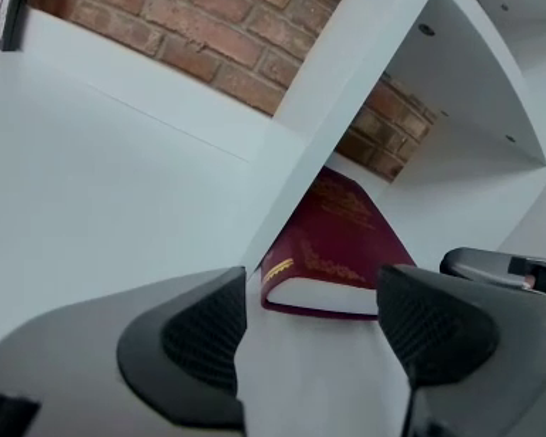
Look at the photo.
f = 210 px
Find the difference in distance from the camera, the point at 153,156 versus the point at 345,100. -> 18.1 centimetres.
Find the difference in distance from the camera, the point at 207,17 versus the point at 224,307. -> 18.2 centimetres.
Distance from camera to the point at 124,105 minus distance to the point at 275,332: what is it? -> 11.7 centimetres.
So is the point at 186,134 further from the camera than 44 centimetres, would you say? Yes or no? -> No.
